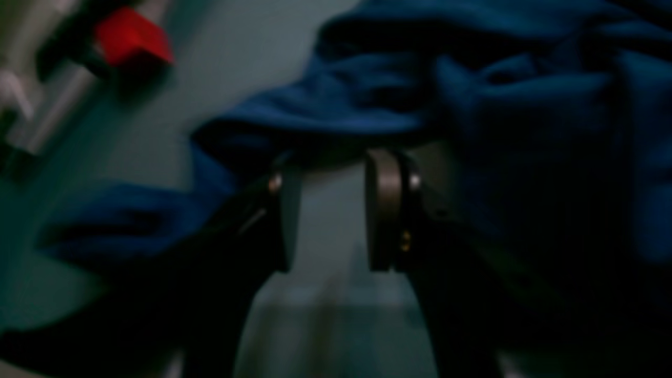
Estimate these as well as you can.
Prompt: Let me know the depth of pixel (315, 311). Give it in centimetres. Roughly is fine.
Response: Maybe 18 cm.

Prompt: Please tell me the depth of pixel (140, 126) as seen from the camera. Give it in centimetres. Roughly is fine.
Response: It's 22 cm away.

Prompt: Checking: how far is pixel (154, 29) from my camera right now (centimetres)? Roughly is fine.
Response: 20 cm, roughly.

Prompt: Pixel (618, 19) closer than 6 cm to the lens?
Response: No

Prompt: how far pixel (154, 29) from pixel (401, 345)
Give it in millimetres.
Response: The distance is about 270 mm.

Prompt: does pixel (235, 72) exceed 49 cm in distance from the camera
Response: No

